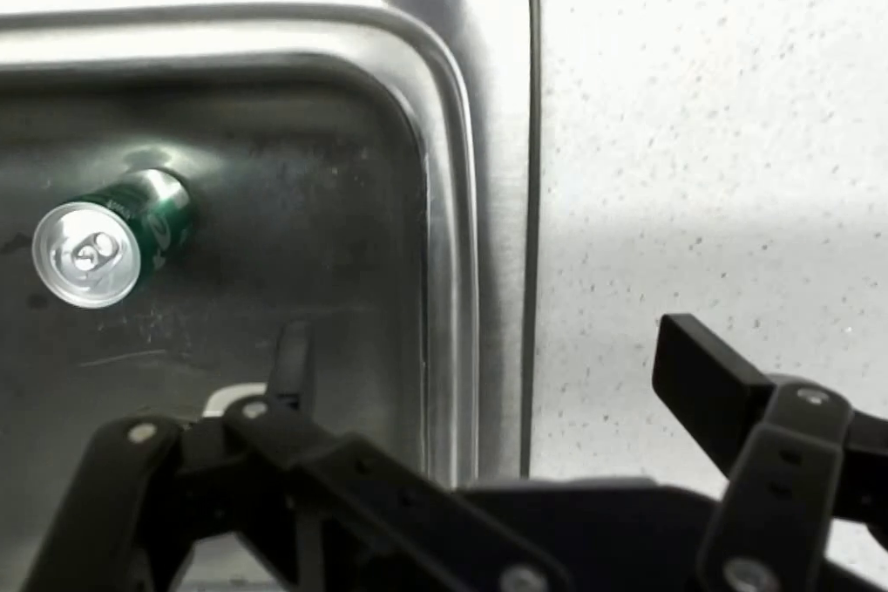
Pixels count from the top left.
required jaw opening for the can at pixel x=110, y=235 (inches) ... 2.0
